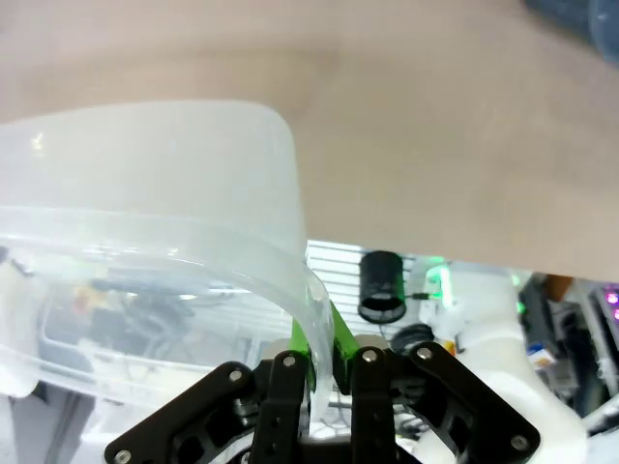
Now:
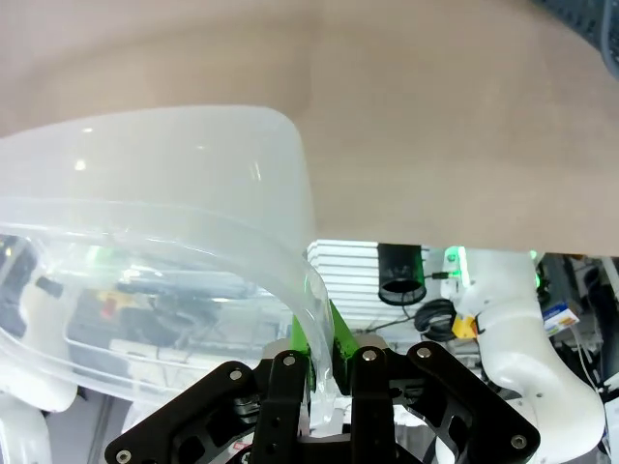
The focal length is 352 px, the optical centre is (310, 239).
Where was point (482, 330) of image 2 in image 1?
[461, 349]
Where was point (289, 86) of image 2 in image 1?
[295, 74]
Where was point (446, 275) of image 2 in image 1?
[426, 296]
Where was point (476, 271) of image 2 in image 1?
[458, 292]
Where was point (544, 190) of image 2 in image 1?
[531, 203]
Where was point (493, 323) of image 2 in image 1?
[474, 342]
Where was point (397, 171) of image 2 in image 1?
[389, 171]
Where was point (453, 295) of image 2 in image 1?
[431, 319]
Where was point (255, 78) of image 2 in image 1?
[264, 63]
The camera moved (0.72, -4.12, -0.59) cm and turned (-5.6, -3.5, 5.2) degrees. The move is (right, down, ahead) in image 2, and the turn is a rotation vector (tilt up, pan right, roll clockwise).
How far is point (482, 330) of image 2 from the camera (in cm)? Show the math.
In image 1: (461, 349)
Lens distortion: too large to triangulate
Depth by eye ≈ 47.6 cm
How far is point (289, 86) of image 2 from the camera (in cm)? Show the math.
In image 1: (295, 74)
Lens distortion: too large to triangulate
Depth by eye ≈ 26.9 cm
